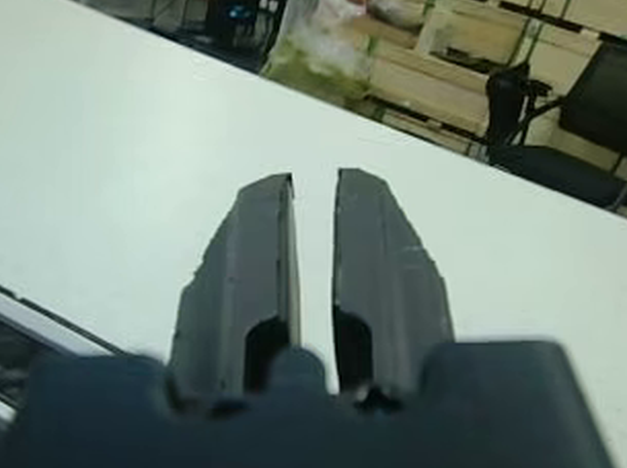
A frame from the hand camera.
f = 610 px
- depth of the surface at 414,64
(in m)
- around 2.77 meters
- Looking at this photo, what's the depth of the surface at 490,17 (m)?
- around 2.81 meters
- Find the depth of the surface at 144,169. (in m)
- around 0.41 meters
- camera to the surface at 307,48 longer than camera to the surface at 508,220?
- yes
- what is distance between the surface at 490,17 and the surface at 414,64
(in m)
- around 0.43 meters
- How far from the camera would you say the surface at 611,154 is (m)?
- around 2.48 meters
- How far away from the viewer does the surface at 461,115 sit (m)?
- around 2.73 meters
